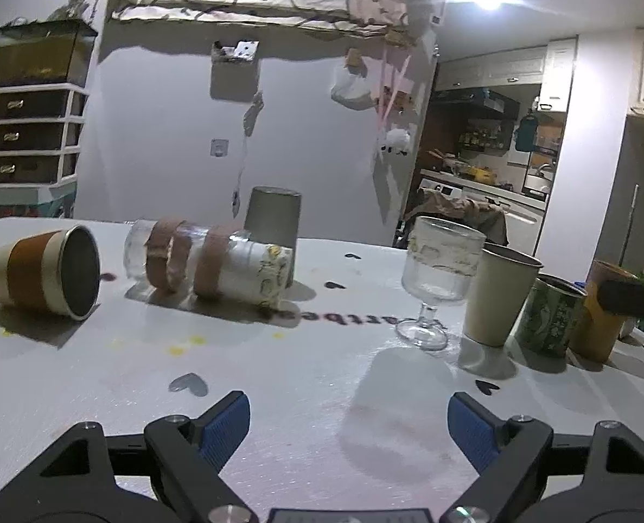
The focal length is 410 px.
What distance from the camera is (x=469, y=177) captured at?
117.88 inches

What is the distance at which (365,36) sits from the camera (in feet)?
3.964

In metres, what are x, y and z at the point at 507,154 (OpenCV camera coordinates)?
(1.493, -0.913, 3.014)

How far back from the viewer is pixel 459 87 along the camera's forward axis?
10.090ft

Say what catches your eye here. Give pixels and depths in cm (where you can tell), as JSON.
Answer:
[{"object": "grey cup", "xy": [273, 223], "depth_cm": 47.6}, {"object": "green cup", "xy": [550, 314], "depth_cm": 41.9}, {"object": "tall brown cup", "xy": [599, 313]}, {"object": "white table", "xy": [295, 396], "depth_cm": 28.5}, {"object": "brown band", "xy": [43, 272]}, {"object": "white paper cup", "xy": [252, 274], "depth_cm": 39.6}]

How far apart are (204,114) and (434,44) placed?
2.743ft

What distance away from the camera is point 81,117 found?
1.058m

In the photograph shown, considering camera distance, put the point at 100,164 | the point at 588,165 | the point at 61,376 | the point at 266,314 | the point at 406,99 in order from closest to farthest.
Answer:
the point at 61,376 → the point at 266,314 → the point at 100,164 → the point at 406,99 → the point at 588,165

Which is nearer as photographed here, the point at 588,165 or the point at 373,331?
the point at 373,331

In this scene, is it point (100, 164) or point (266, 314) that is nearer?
point (266, 314)

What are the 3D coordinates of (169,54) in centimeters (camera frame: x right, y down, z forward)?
(-49.1, -67.0, 111.5)

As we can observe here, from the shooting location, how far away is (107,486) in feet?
0.199

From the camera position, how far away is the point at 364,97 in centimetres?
129.9

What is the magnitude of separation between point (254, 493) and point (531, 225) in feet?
7.713

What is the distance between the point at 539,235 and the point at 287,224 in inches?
80.05

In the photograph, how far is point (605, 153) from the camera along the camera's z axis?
63.54 inches

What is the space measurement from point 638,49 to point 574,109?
55.8cm

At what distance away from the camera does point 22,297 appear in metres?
0.290
